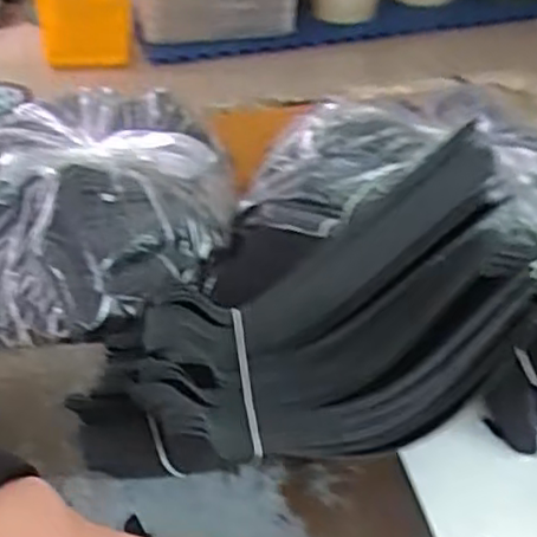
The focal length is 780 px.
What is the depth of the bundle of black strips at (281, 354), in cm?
41.3
